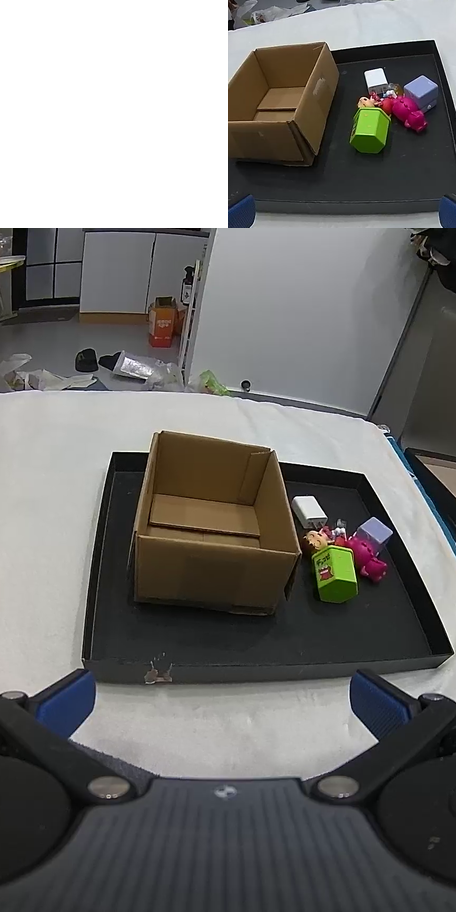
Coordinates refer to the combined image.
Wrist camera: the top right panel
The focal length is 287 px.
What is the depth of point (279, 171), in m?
0.434
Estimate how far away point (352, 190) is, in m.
0.389
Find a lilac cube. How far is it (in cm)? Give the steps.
Pixel: (421, 89)
Endpoints: (411, 81), (436, 104)
Apparent size = √((436 - 411)² + (104 - 81)²) = 34 px
Actual size ≈ 5.6 cm
Depth = focal length · actual size / apparent size = 287 · 5.6 / 34 = 47.3 cm
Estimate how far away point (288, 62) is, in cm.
51.6
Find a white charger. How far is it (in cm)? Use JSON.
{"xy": [376, 80], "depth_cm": 50.5}
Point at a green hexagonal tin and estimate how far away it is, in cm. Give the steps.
Pixel: (370, 129)
Endpoints: (365, 153), (374, 107)
Apparent size = √((374 - 365)² + (153 - 107)²) = 47 px
Actual size ≈ 6.8 cm
Depth = focal length · actual size / apparent size = 287 · 6.8 / 47 = 41.5 cm
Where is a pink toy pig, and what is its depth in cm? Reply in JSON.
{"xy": [409, 111], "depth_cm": 42.2}
